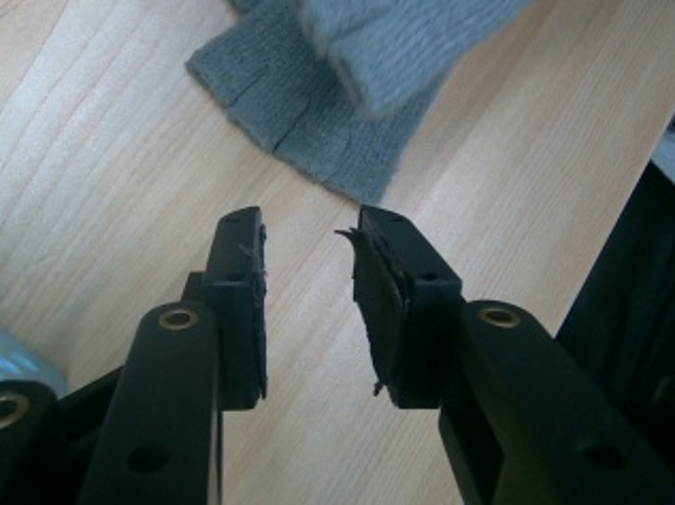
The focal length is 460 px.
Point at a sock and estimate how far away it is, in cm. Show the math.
Location: (277, 90)
Edge pixels: (210, 43), (405, 144)
Span in pixels = √((405 − 210)² + (144 − 43)²) = 220 px
Physical span ≈ 9.0 cm
Distance from the camera = focal length × physical span ÷ span in pixels = 460 × 9.0 ÷ 220 = 18.8 cm
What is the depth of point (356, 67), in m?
0.124
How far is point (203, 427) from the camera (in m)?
0.055
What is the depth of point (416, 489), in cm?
17.9
